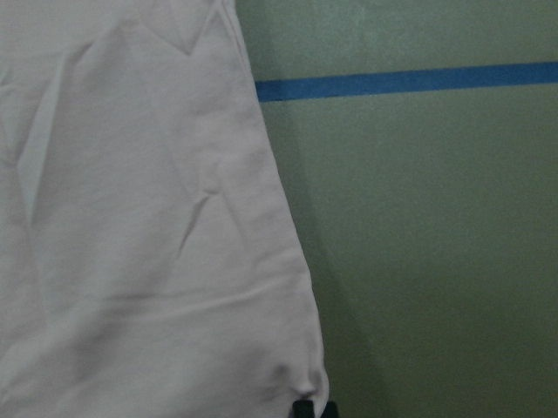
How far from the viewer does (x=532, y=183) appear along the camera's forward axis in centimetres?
17.1

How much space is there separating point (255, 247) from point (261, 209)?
0.016m

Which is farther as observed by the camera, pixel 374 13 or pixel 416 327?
pixel 374 13

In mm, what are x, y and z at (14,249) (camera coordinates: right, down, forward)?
(-110, 17, 166)

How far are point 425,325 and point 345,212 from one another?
0.183 feet

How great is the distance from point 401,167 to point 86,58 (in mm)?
146

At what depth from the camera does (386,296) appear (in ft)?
0.542

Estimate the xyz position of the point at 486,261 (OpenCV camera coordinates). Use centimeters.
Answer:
(8.6, 2.2, 16.7)

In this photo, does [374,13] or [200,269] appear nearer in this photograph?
[200,269]

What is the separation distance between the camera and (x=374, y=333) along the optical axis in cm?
16.3

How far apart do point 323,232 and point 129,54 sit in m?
0.116

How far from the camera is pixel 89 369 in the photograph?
0.525 ft

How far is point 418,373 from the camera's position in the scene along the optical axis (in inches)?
6.31

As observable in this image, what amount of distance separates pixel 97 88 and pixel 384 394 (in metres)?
0.176

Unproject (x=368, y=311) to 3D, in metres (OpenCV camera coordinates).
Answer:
(0.036, 0.042, 0.165)

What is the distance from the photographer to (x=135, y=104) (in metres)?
0.176

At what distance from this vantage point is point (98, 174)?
172 millimetres

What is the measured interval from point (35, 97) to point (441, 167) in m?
0.180

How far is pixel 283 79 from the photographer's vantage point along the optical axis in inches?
7.14

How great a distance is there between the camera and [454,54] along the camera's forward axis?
181 millimetres
